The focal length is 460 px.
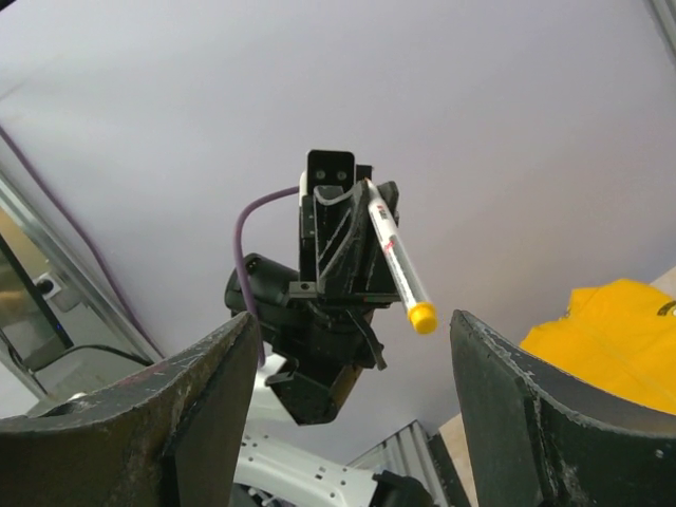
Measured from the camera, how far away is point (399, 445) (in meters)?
0.815

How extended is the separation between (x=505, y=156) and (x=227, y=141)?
45.5cm

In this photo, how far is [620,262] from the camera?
31.23 inches

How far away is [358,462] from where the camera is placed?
849mm

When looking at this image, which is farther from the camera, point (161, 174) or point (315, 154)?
point (161, 174)

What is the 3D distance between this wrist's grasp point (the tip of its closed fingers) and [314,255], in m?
0.180

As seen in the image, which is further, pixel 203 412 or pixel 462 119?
pixel 462 119

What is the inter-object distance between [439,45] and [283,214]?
0.366 metres

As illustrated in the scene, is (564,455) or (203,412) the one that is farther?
(203,412)

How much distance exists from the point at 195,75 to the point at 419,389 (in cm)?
65.3

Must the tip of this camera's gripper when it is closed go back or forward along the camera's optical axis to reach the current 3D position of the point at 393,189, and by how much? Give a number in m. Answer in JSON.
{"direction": "forward", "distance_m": 0.103}

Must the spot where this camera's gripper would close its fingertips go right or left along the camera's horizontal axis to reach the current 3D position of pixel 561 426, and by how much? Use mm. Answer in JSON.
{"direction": "right", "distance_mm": 28}

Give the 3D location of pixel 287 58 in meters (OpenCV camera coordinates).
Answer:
(-0.076, -0.300, 0.710)

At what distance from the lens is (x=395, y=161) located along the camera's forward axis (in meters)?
0.748

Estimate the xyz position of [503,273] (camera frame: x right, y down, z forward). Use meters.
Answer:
(0.294, 0.035, 0.793)

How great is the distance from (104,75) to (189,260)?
0.307m

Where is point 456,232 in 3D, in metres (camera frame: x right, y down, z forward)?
(0.205, -0.035, 0.775)

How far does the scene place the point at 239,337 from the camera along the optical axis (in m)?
0.120

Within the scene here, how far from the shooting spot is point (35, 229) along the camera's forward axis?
73.3 cm

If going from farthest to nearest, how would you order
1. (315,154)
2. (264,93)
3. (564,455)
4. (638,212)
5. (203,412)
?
(638,212) > (264,93) > (315,154) > (203,412) > (564,455)

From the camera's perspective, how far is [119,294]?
0.784 meters

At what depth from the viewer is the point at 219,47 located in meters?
0.705

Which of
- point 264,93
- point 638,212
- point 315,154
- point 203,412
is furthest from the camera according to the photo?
point 638,212

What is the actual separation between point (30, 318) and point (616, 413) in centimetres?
75.1

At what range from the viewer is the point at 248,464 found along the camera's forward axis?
0.543m

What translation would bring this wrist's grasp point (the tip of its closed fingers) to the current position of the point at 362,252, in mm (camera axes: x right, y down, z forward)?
(10, -22, 138)

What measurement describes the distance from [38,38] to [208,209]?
343 mm
